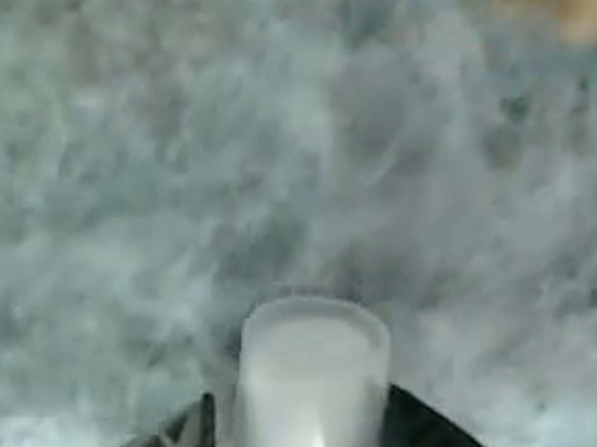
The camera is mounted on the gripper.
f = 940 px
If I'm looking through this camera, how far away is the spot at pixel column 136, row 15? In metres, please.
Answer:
The spot at pixel column 136, row 15 sits about 0.097 m away.
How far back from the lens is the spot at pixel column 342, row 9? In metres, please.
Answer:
It's about 0.102 m away.
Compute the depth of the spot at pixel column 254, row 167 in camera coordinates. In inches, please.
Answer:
Its depth is about 4.2 in.
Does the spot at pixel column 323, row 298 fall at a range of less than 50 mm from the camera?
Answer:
Nope
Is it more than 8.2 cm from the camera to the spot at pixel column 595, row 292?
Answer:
Yep
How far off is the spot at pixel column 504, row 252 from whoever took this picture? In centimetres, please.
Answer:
Its depth is about 11.9 cm.
